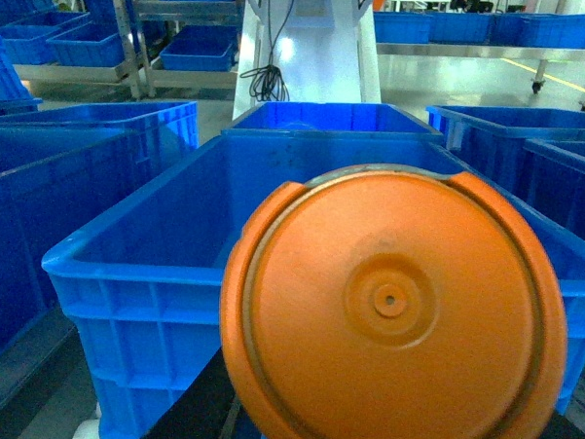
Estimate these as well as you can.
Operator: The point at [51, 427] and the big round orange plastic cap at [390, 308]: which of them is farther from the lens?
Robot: The point at [51, 427] is farther.
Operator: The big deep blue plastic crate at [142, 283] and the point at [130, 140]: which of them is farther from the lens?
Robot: The point at [130, 140] is farther.
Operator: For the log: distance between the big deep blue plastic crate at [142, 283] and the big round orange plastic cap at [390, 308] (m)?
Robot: Straight line: 0.174 m.
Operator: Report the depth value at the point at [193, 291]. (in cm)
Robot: 20.8 cm, roughly.
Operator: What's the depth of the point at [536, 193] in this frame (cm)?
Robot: Close to 56.8 cm.
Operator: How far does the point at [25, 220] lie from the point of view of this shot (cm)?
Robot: 40.4 cm, roughly.
